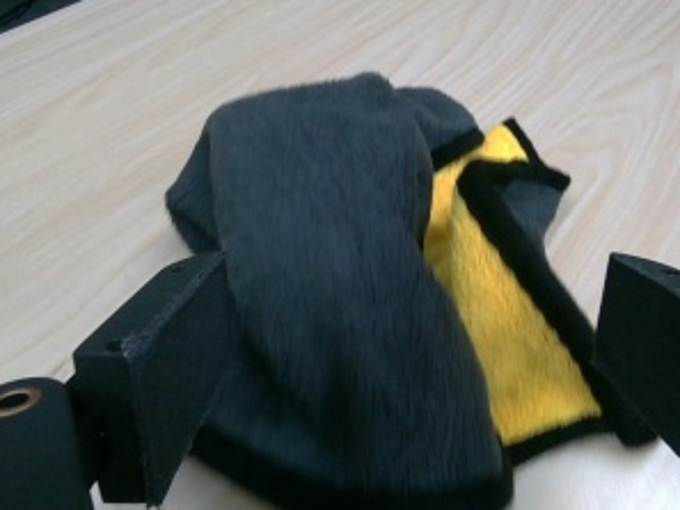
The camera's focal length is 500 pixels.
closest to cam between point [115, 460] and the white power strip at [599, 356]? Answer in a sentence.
I can't find the white power strip in this picture.
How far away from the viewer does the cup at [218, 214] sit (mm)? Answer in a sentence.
I can't tell, because I don't see any cup.
Determine whether point [623, 227] or point [509, 1] is closer to the camera. Answer in a sentence.
Weighing point [623, 227] against point [509, 1] for camera distance, the nearer is point [623, 227].
I'm checking: point [676, 344] further than 200 millimeters from the camera? True or false?
False
Where along the depth axis is the grey-and-yellow cloth at [367, 316], counting from the camera (mm)? Answer in a sentence.
The grey-and-yellow cloth at [367, 316] is at a depth of 135 millimeters.
